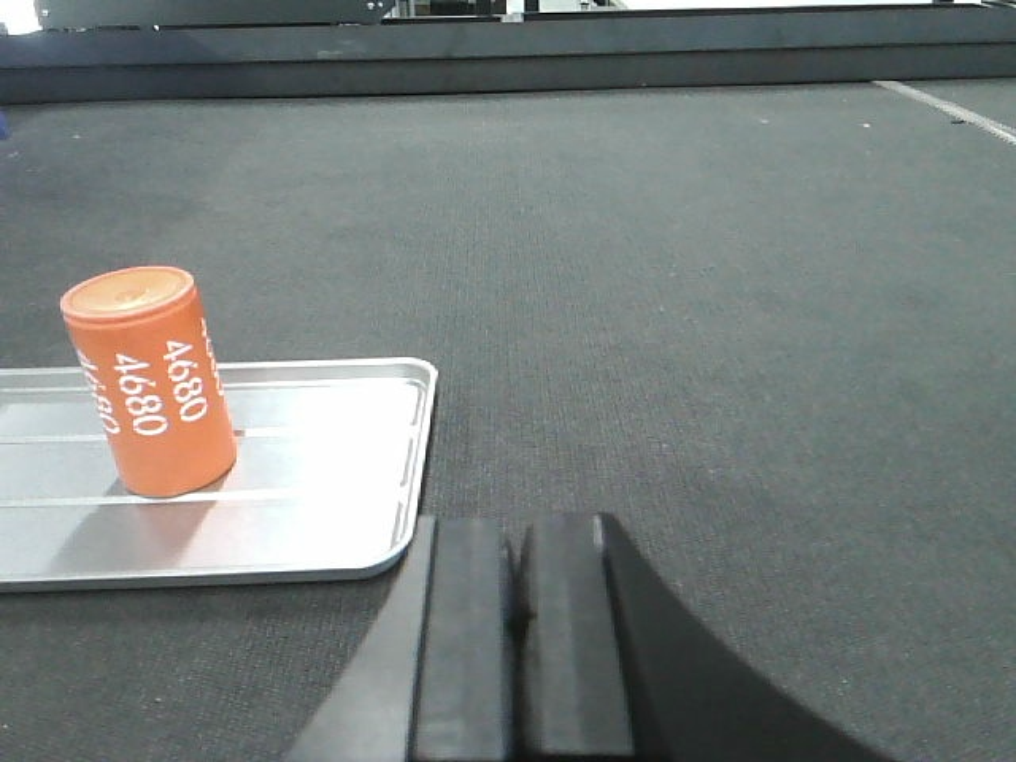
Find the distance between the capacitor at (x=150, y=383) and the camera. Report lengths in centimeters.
28.7 centimeters.
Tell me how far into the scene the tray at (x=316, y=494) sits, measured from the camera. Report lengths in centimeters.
31.2 centimeters.
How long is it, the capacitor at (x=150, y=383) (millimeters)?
90 millimeters.
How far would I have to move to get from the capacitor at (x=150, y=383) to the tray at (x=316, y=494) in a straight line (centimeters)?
7.5 centimeters.
